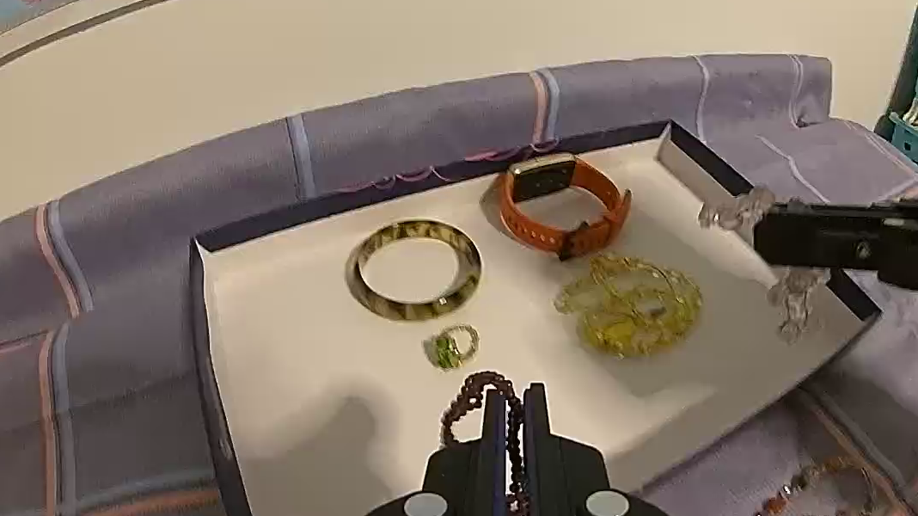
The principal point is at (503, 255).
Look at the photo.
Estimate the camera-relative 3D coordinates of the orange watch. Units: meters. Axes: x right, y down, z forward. (0.008, -0.051, 0.290)
